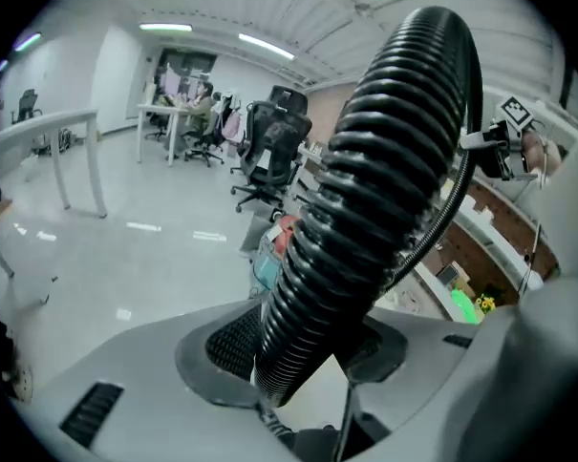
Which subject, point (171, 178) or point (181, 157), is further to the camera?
point (181, 157)

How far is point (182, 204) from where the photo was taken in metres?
1.172

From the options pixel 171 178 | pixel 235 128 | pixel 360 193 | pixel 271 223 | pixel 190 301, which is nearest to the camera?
pixel 360 193

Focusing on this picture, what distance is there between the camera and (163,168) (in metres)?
1.500

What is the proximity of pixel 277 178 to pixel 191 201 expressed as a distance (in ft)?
2.871

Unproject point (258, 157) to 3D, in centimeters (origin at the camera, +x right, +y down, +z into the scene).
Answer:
(-27.6, -66.2, 119.4)

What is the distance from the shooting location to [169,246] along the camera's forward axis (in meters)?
0.811

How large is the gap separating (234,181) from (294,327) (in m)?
2.197

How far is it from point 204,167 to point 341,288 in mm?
2547

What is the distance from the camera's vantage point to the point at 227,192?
1662 millimetres

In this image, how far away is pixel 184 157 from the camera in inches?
75.46

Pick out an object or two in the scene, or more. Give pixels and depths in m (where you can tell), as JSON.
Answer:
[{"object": "hose", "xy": [369, 205]}, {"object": "vacuum cleaner", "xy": [271, 248], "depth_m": 0.710}]

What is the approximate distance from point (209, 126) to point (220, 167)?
684mm

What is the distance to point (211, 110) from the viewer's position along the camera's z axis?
5.179 feet

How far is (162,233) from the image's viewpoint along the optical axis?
858mm

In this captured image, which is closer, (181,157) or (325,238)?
(325,238)

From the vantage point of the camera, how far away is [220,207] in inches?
54.26

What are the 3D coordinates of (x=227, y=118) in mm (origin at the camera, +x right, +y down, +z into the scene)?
(-906, -1644, 1713)
